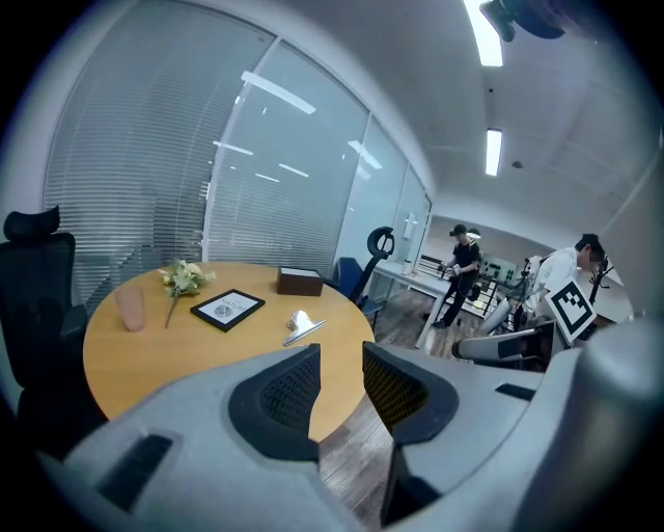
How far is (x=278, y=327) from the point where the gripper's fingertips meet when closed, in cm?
40.1

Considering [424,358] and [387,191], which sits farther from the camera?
[387,191]

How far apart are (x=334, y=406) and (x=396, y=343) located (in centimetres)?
168.3

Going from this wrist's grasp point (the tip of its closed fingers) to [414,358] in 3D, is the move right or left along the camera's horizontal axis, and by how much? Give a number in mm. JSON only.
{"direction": "right", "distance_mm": 34}

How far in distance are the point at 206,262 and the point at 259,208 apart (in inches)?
18.34

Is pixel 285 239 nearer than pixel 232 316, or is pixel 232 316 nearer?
pixel 232 316

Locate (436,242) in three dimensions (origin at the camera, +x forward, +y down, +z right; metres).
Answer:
(3.629, -0.610, 2.583)

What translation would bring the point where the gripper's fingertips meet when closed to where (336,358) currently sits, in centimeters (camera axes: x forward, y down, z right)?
(26.8, 19.1, -0.7)

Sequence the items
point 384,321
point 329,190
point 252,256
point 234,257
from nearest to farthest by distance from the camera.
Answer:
point 234,257 → point 252,256 → point 329,190 → point 384,321

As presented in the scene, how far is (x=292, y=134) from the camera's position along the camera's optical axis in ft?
2.852

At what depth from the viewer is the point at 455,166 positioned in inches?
99.91

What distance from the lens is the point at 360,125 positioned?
47.41 inches

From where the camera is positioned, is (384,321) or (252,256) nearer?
(252,256)

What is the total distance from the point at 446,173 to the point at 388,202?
2.497m

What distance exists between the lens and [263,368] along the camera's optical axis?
0.066m

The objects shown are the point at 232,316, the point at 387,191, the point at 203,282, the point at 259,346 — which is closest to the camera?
the point at 259,346

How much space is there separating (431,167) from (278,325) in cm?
373.0

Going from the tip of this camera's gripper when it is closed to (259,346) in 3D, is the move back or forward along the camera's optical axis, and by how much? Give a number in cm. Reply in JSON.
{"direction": "forward", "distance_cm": 23.9}

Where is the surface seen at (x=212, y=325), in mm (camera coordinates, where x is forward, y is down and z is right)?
(354, 165, -344)

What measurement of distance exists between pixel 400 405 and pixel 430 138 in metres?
3.530

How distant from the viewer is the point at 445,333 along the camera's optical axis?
6.814 feet

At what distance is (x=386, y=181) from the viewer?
5.808 feet

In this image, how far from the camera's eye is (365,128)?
1.261 meters

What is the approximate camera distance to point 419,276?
186.8 cm

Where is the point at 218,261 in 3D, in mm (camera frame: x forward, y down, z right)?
(828, -30, -719)

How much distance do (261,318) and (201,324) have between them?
0.180 metres

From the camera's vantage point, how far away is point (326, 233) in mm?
1390
